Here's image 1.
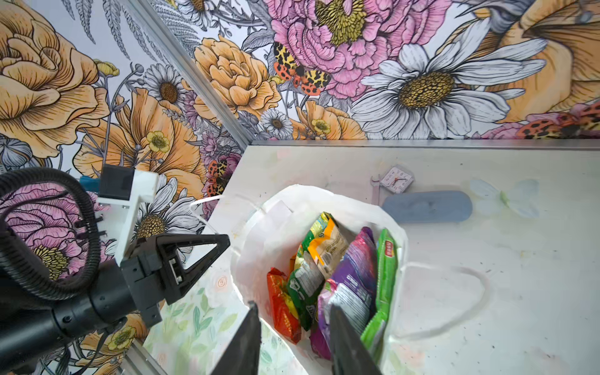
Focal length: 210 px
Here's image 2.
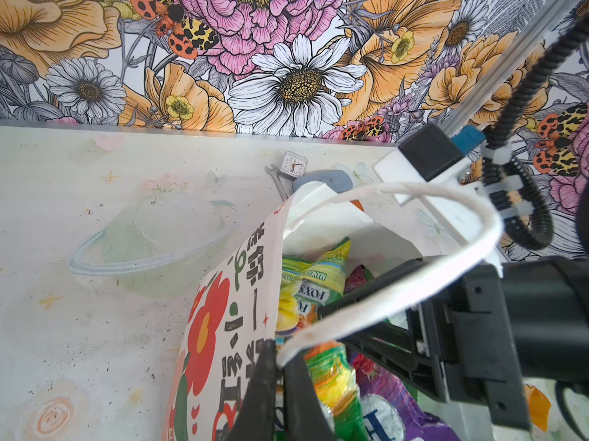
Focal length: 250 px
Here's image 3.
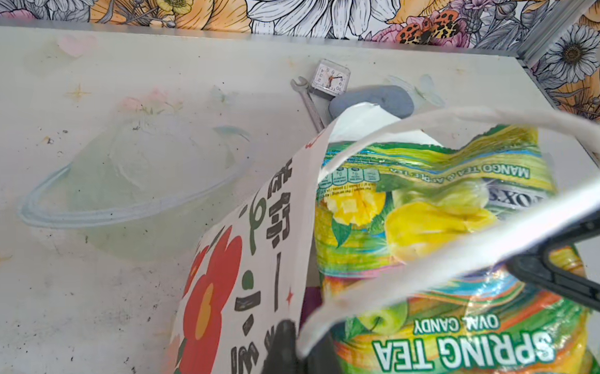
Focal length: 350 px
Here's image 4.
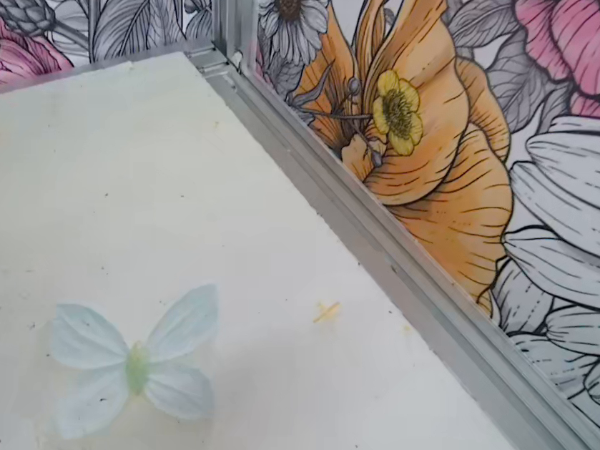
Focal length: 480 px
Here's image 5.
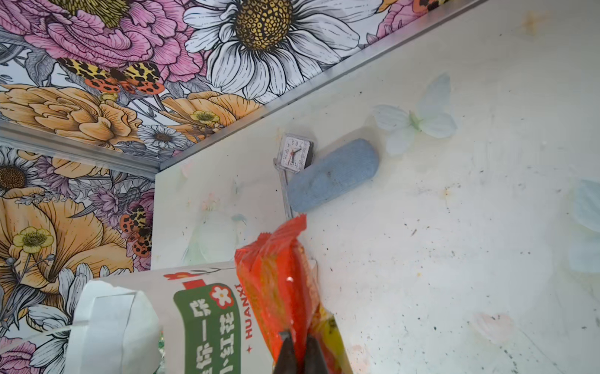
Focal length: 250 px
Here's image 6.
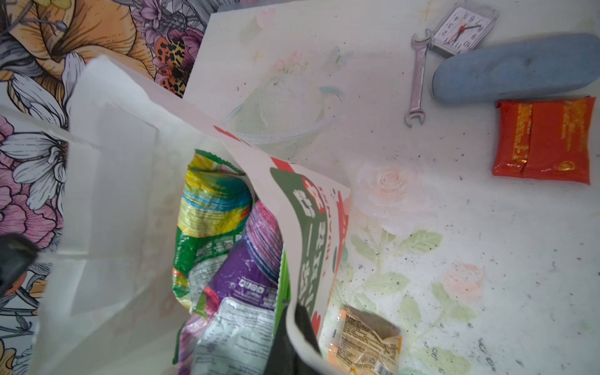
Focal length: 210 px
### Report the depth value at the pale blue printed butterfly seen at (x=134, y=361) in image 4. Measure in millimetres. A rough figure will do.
281

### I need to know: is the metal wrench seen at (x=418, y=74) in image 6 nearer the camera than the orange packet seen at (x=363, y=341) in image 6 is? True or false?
False

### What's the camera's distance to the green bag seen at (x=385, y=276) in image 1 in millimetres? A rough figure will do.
246

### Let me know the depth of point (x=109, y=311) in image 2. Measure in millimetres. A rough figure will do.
338

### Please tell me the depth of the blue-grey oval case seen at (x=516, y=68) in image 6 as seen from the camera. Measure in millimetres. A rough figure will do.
255

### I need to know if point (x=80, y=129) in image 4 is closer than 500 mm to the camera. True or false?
True

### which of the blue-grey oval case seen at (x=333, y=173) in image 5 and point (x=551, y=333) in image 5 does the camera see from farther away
blue-grey oval case seen at (x=333, y=173) in image 5

